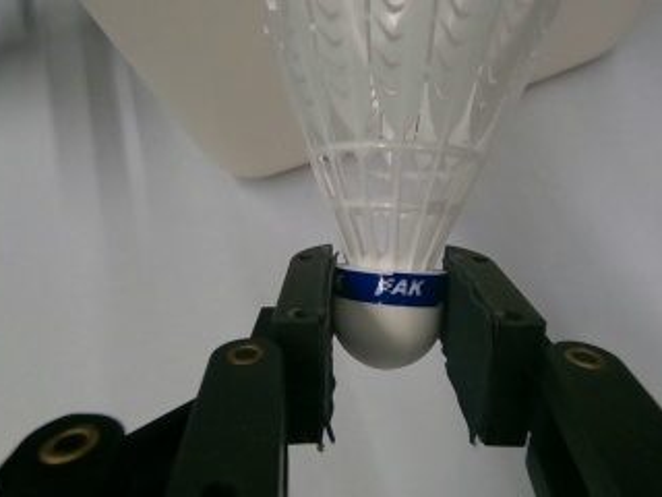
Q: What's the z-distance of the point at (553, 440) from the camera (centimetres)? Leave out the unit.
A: 6.4
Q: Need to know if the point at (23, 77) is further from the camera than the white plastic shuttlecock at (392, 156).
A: Yes.
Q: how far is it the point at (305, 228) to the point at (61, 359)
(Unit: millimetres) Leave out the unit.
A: 141
